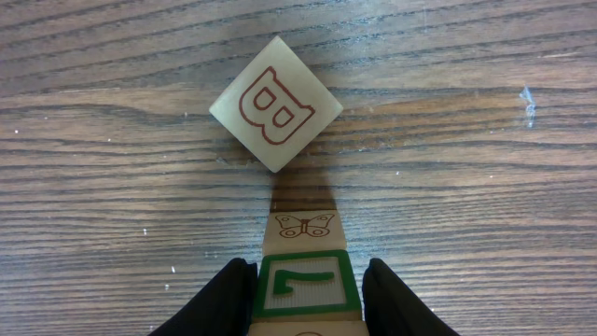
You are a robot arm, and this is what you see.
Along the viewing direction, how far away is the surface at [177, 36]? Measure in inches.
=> Estimated at 4.5in.
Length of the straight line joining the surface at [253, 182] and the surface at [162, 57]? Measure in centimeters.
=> Looks like 6.0cm.
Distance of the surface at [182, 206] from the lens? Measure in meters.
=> Close to 0.134m.
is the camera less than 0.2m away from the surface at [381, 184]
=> Yep.
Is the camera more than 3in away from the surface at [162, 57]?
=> Yep.
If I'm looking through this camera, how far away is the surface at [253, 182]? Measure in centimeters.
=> Depth: 13.1cm.
